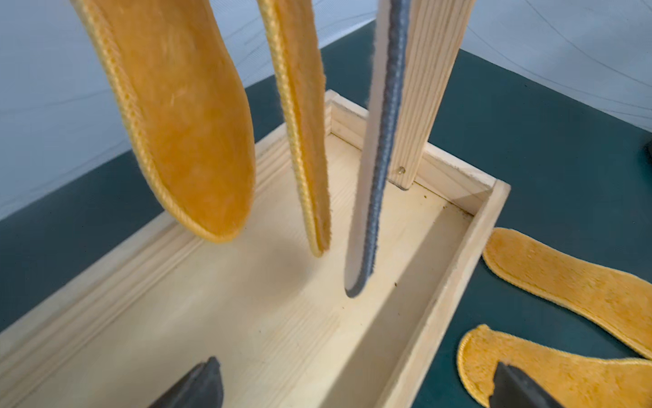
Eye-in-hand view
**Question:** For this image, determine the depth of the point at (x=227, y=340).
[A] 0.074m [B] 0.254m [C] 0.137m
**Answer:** [B]

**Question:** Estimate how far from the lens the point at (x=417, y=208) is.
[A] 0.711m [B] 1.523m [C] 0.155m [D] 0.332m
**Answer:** [D]

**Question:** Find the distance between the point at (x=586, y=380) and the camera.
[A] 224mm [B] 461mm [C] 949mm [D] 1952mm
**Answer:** [A]

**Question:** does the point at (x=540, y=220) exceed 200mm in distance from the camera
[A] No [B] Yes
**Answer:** [B]

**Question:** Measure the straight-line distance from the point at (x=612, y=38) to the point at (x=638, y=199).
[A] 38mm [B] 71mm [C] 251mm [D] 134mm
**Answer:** [C]

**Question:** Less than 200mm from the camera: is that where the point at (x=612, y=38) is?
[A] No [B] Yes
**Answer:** [A]

